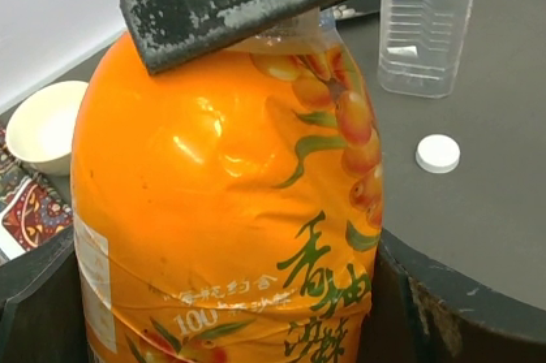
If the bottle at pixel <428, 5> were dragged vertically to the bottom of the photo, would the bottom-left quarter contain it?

no

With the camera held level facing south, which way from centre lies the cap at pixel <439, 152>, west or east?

west

